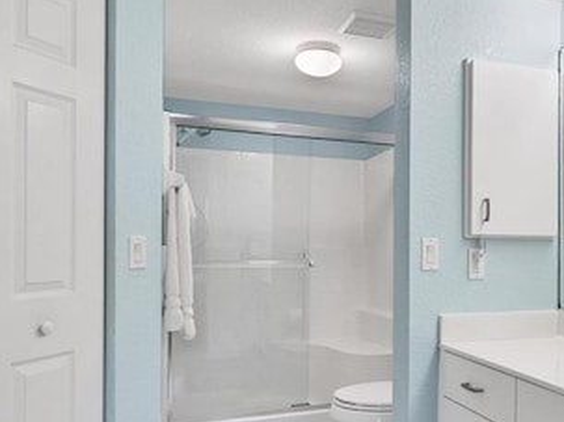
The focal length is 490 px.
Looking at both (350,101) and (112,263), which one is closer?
(112,263)

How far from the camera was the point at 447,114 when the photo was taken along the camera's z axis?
1835 mm

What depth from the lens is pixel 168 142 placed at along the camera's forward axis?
259 cm

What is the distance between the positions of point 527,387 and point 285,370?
210cm

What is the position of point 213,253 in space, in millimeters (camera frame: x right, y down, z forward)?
(-421, 292, 3204)

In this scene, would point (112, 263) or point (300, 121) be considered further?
point (300, 121)

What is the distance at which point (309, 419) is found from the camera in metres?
2.82

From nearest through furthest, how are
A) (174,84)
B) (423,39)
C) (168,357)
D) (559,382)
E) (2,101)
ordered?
(559,382), (2,101), (423,39), (168,357), (174,84)

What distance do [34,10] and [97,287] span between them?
88cm

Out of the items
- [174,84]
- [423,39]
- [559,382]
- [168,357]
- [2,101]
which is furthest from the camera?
[174,84]

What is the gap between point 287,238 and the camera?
3393mm

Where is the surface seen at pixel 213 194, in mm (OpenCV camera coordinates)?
(-418, -90, 3237)

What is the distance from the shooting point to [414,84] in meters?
1.81

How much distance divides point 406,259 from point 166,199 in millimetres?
1072

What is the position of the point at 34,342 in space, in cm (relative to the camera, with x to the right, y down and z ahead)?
(-74, 41, 156)

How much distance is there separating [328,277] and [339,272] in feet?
0.33

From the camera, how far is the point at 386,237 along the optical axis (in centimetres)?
345

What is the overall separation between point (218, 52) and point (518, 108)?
1677 millimetres

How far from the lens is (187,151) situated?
3.17 m

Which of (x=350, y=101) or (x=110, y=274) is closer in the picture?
(x=110, y=274)

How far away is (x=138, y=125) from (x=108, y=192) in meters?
0.28

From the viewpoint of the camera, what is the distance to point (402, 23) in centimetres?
191

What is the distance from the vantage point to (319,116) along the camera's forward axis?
157 inches
